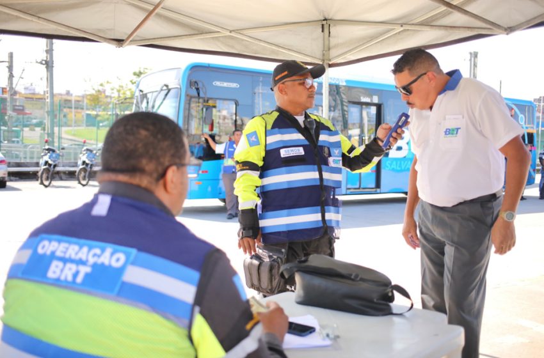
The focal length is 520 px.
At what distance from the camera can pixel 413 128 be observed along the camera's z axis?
3.21 meters

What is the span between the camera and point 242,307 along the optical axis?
1.28 meters

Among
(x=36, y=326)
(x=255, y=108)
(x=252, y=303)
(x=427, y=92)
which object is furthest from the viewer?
(x=255, y=108)

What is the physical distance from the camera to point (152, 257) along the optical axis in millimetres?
1215

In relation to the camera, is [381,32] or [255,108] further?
[255,108]

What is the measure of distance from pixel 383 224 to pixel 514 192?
26.2 ft

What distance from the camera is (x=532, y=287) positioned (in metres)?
5.55

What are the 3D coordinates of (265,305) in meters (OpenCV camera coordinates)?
(-0.02, 0.40, 1.64)

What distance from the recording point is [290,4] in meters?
4.10

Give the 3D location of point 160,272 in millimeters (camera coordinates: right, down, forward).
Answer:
(-259, 218, 1202)

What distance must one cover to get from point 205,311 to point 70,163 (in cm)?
2479

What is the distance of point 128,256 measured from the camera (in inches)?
47.9

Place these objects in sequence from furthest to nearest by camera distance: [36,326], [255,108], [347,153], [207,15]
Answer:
[255,108], [207,15], [347,153], [36,326]

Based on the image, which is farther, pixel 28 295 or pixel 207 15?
pixel 207 15

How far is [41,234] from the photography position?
4.43 ft

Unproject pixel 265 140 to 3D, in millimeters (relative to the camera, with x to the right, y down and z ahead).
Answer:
(-43, -242, 3277)

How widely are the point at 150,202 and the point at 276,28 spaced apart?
11.6 ft

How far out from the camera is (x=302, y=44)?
16.1 ft

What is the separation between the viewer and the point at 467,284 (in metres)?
2.71

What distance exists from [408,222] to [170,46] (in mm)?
2940

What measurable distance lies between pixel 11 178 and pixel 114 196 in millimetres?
22792

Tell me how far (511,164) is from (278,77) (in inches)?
59.6

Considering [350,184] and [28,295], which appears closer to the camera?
[28,295]
